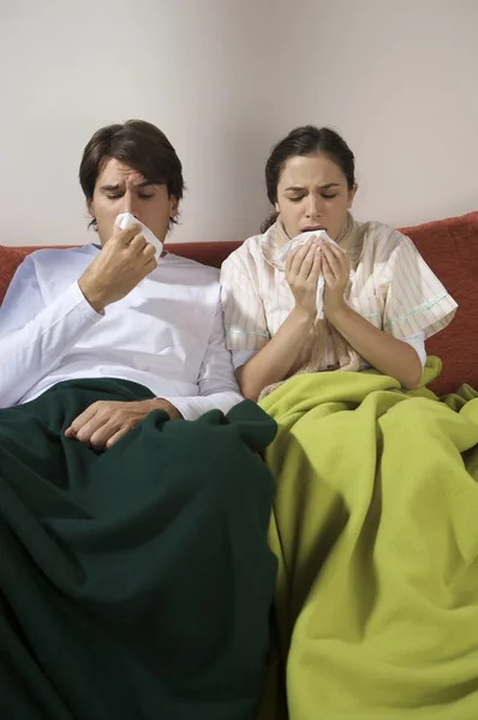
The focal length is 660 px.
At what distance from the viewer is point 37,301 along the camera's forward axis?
125 cm

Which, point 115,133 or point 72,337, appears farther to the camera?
point 115,133

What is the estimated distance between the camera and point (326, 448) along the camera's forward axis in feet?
2.95

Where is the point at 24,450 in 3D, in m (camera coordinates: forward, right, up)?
(0.83, -0.27, -0.11)

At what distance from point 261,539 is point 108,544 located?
0.17 metres

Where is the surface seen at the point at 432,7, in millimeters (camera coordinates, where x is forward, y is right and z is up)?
(1589, 465, 845)

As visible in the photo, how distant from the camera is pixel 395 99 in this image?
1611 mm

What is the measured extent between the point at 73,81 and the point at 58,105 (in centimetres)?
7

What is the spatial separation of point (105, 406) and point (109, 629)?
370 millimetres

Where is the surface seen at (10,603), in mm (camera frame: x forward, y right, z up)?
(657, -227, -241)

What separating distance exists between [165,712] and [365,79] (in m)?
1.44

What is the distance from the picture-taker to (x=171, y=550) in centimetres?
69

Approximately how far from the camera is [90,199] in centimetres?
135

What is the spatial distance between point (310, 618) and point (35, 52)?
53.6 inches

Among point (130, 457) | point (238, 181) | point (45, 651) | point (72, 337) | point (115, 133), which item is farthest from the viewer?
point (238, 181)

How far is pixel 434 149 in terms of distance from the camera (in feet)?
5.40

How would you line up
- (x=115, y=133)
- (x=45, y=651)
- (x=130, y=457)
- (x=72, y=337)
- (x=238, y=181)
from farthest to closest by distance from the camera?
(x=238, y=181)
(x=115, y=133)
(x=72, y=337)
(x=130, y=457)
(x=45, y=651)

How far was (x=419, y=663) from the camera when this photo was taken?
706 millimetres

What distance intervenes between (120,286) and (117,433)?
30 centimetres

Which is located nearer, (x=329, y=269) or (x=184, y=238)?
(x=329, y=269)

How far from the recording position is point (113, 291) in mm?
1115

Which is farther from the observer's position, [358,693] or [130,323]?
[130,323]

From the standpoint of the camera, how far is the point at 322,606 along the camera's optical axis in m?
0.75
